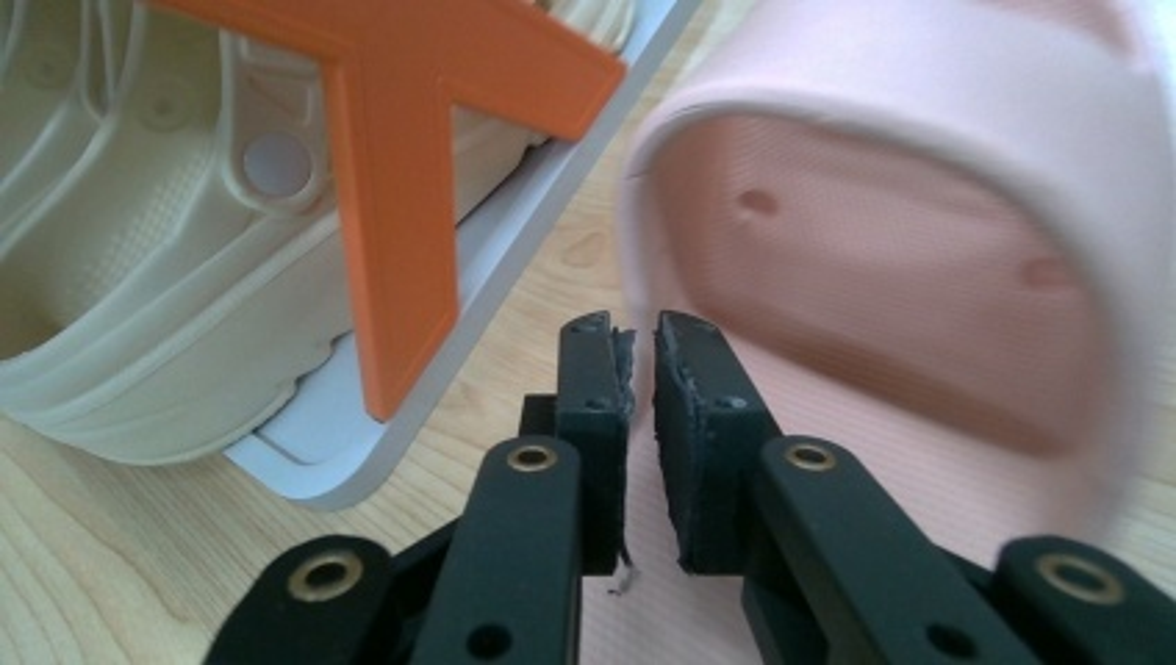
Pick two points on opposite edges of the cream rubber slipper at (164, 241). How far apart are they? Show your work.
Real size ≈ 9.4 cm
Endpoints: (63, 183), (331, 339)
Apparent size = √((331 - 63)² + (339 - 183)²) = 310 px
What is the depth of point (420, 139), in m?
0.143
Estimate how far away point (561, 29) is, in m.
0.174
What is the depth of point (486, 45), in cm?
15.2
